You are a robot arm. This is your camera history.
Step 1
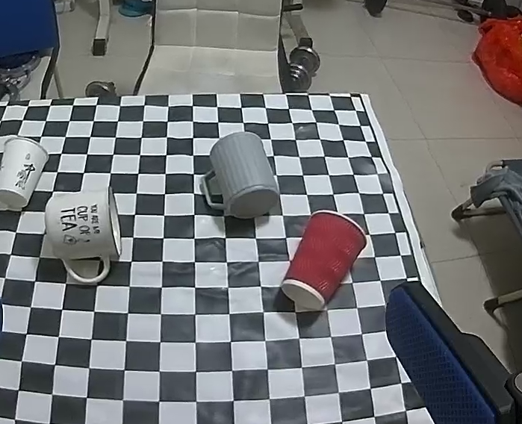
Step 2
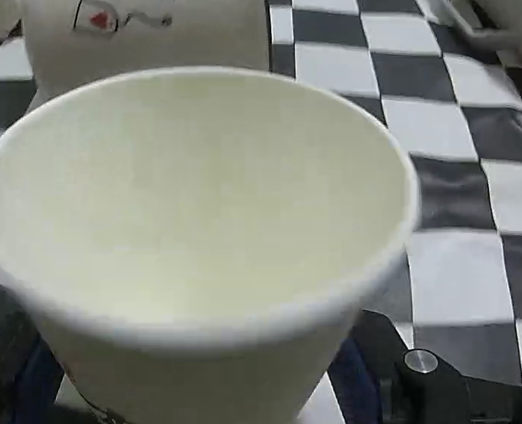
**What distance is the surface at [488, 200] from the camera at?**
About 7.2 inches from the camera.

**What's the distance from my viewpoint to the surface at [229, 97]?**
Depth: 3.6 inches.

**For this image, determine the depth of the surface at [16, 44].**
It's roughly 9.1 inches from the lens.

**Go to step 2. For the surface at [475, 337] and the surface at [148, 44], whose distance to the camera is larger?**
Probably the surface at [475, 337].

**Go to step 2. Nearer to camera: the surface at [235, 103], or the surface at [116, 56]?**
That's the surface at [235, 103].

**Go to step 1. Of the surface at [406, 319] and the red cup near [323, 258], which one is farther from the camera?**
The red cup near [323, 258] is more distant.

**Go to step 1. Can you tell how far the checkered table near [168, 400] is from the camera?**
The checkered table near [168, 400] sits about 20.3 inches away.

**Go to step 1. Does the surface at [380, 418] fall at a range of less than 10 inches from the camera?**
no

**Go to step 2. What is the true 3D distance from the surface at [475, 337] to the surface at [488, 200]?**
2.5 inches

